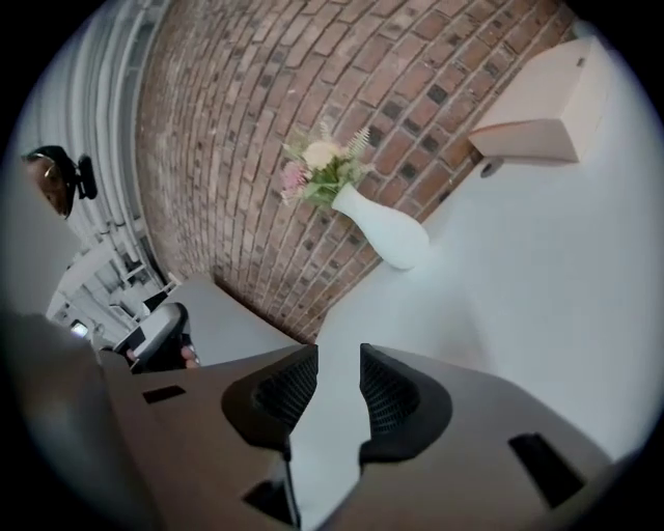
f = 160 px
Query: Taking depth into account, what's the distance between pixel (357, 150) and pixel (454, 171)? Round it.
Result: 27 cm.
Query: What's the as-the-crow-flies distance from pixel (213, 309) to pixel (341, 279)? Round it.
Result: 76 cm.
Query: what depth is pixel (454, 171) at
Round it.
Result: 30 cm.
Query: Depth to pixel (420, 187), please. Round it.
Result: 35 cm.
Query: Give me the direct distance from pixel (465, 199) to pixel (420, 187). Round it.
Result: 13 cm.
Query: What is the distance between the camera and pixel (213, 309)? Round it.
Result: 75 cm.
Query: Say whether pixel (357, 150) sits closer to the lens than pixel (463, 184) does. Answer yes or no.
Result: Yes.
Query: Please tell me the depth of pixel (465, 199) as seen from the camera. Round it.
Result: 26 cm.
